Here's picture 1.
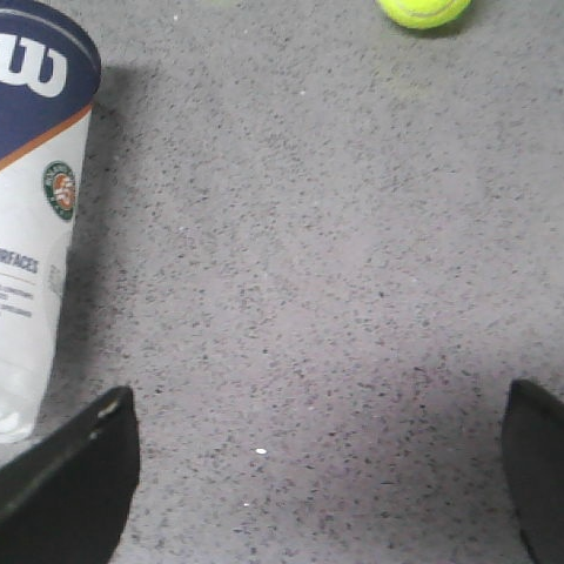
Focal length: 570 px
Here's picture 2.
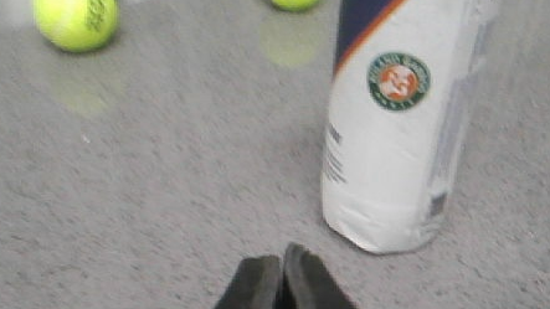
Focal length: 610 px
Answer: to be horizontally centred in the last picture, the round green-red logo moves left.
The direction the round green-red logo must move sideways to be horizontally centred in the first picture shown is right.
